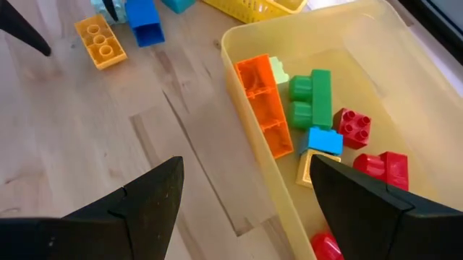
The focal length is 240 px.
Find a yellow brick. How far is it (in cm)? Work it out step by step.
Pixel: (102, 44)
Edges: (87, 48), (113, 34)
Apparent size = √((113 − 87)² + (48 − 34)²) = 30 px
Actual size ≈ 3.2 cm
Depth = focal length × actual size ÷ apparent size = 240 × 3.2 ÷ 30 = 25.6 cm
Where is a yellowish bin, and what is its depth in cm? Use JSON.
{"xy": [351, 39], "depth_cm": 28.7}
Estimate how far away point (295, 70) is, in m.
0.281
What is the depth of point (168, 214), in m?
0.087
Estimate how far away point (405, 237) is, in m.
0.061
